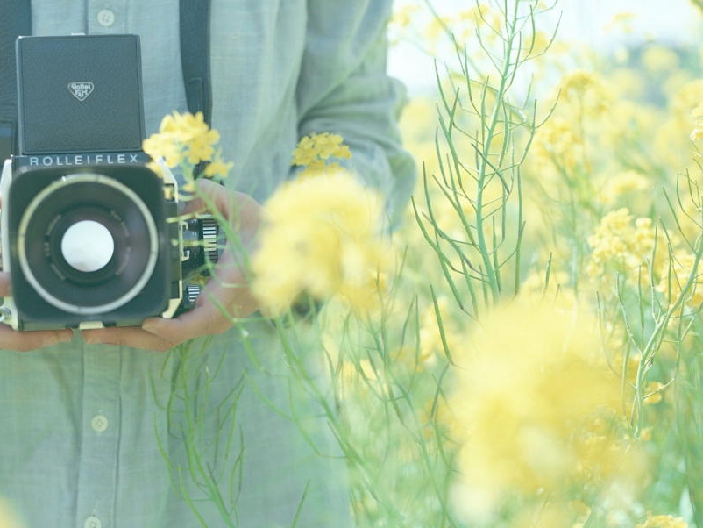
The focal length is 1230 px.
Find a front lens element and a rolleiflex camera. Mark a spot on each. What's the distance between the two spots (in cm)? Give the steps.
Front lens element: pixel (88, 246), depth ≈ 76.0 cm
Rolleiflex camera: pixel (88, 198), depth ≈ 75.3 cm
Offset across the image ≈ 2.9 cm
Depth offset = 76.0 − 75.3 = 0.7 cm
Distance = √(offset across the image² + depth offset²) = √(2.9² + 0.7²) = 3.0 cm
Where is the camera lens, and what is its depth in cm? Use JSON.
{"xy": [88, 243], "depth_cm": 76.0}
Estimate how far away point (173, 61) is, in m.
0.865
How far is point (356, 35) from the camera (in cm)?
96.4
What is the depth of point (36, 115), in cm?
80.0
